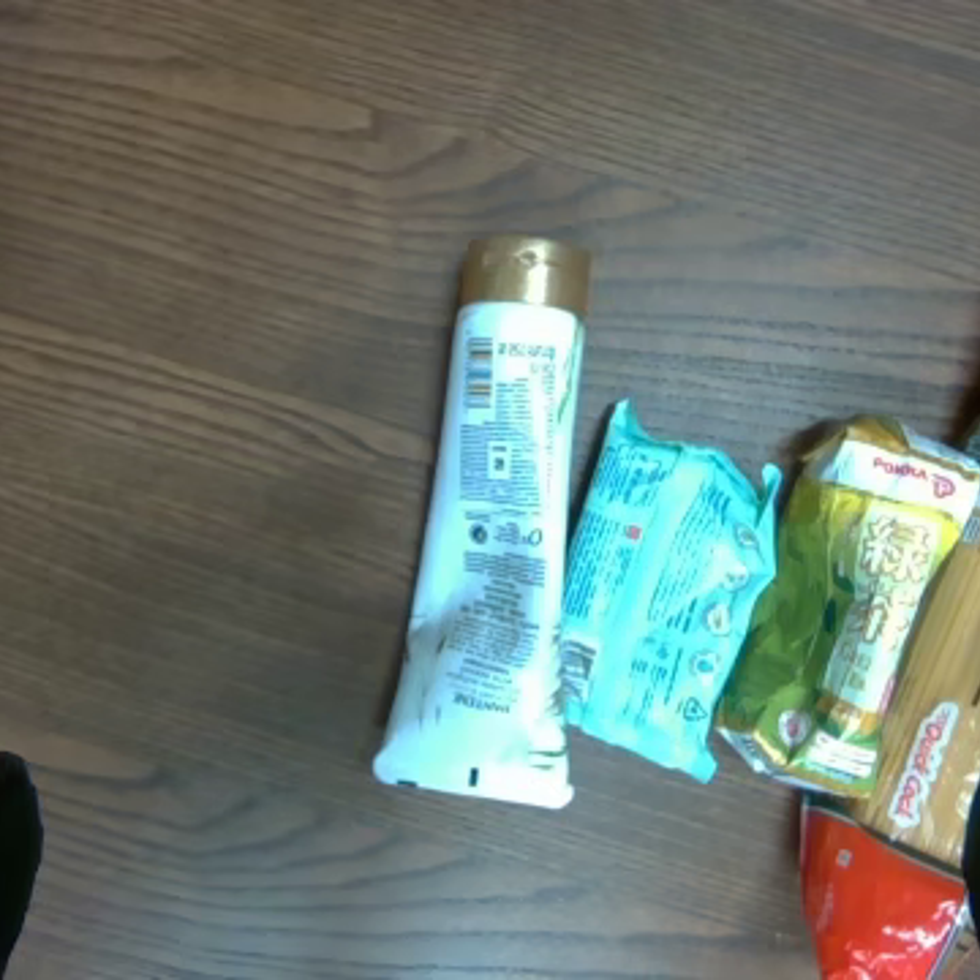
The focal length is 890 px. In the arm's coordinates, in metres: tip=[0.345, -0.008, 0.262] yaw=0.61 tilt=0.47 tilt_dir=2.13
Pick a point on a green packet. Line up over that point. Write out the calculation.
Green packet: pixel (668, 575)
Spot straight below the gripper: (467, 590)
Gap right in the picture ≈ 0.077 m
Gap up in the picture ≈ 0.006 m
Picture right, in the arm's axes = (cos(yaw), sin(yaw)) = (cos(0.61), sin(0.61)) = (0.820, 0.573)
Picture up, in the arm's axes = (-sin(yaw), cos(yaw)) = (-0.573, 0.820)
Move = gap right * picture right + gap up * picture up = 0.077 * (0.820, 0.573) + 0.006 * (-0.573, 0.820) = (0.060, 0.049) m
Target = tip + move = (0.345, -0.008) + (0.060, 0.049) = (0.405, 0.041) m
Length of the move = sqrt(0.060^2 + 0.049^2) = 0.077 m
Lined up before the move (within 0.02 m)? 0.077 >= 0.02, so no
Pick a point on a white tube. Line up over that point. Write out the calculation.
White tube: pixel (475, 722)
Spot straight below the gripper: (467, 590)
Gap right in the picture ≈ 0.004 m
Gap up in the picture ≈ -0.049 m
Picture right, in the arm's axes = (cos(yaw), sin(yaw)) = (cos(0.61), sin(0.61)) = (0.820, 0.573)
Picture up, in the arm's axes = (-sin(yaw), cos(yaw)) = (-0.573, 0.820)
Move = gap right * picture right + gap up * picture up = 0.004 * (0.820, 0.573) + (-0.049) * (-0.573, 0.820) = (0.031, -0.038) m
Target = tip + move = (0.345, -0.008) + (0.031, -0.038) = (0.376, -0.046) m
Length of the move = sqrt(0.031^2 + (-0.038)^2) = 0.049 m
Lined up before the move (within 0.02 m)? 0.049 >= 0.02, so no
